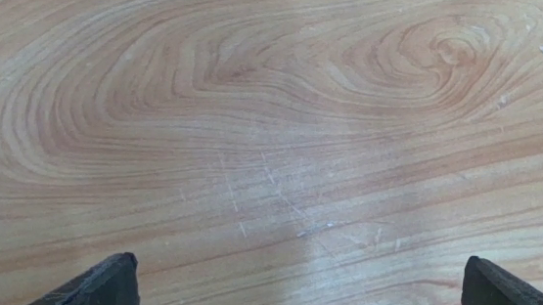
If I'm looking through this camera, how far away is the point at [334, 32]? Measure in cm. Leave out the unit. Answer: 21.1
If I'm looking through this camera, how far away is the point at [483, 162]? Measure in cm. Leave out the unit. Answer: 22.4
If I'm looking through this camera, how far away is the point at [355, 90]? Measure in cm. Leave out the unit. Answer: 21.2
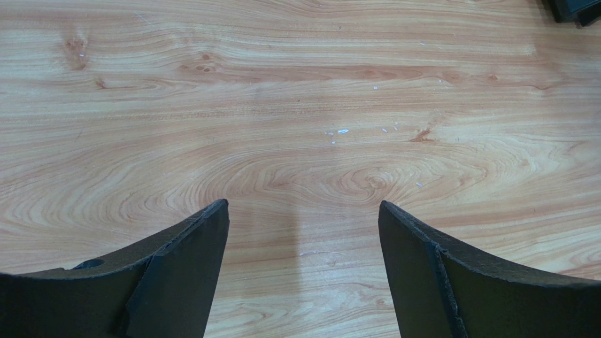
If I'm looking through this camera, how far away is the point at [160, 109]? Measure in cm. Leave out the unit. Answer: 22.7
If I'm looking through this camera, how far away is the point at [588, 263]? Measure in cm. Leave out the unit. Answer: 28.0
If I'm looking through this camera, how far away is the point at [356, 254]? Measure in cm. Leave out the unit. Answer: 23.4
